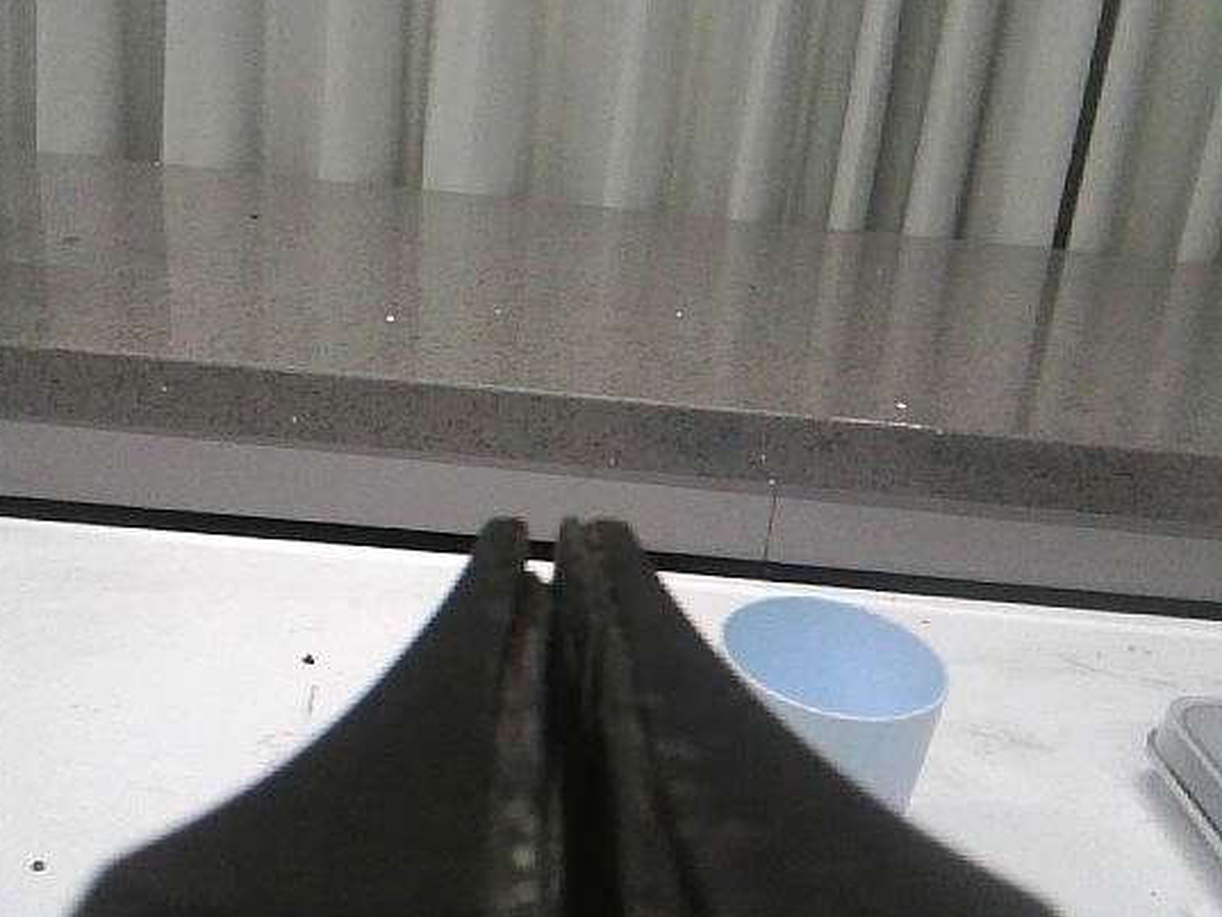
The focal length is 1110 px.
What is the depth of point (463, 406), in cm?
58.0
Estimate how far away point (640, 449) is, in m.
0.586
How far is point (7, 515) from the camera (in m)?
0.604
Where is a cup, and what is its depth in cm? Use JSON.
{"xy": [836, 692], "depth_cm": 41.5}
